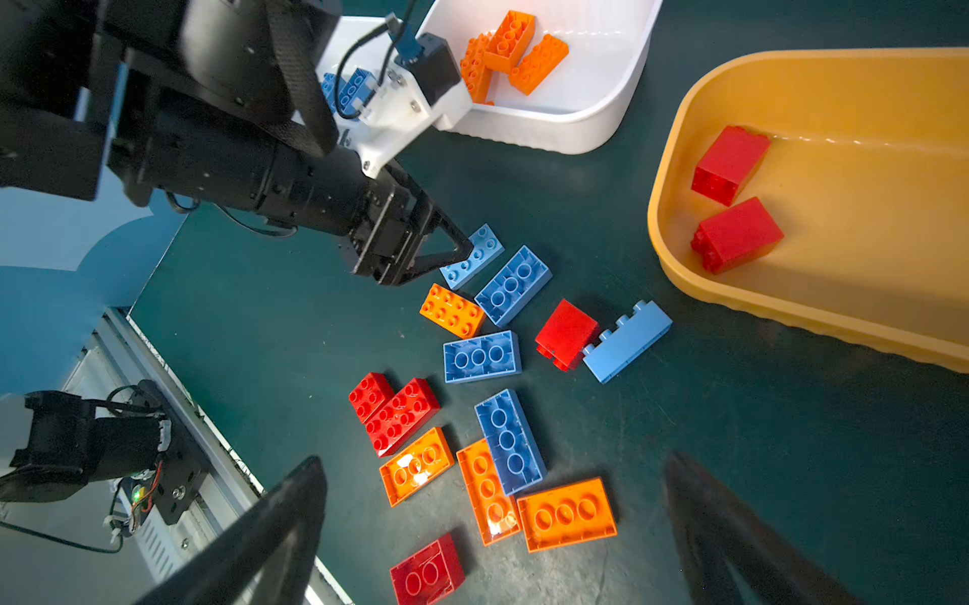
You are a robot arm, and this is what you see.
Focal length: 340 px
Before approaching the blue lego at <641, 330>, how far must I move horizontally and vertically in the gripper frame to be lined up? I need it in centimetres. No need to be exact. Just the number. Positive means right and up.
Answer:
[11, -5]
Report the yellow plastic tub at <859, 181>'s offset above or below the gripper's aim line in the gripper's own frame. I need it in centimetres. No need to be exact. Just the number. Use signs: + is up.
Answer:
4
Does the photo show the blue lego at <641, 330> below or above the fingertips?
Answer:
above
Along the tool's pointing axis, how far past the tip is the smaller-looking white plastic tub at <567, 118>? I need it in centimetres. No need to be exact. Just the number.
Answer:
25
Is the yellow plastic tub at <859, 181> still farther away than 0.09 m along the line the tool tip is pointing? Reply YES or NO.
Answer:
YES
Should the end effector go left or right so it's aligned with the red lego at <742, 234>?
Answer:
right
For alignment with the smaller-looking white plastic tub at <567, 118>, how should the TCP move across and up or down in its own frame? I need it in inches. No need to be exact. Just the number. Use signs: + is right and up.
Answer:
[3, 3]
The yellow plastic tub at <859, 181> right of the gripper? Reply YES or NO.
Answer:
YES
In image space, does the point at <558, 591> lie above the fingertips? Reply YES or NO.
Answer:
NO
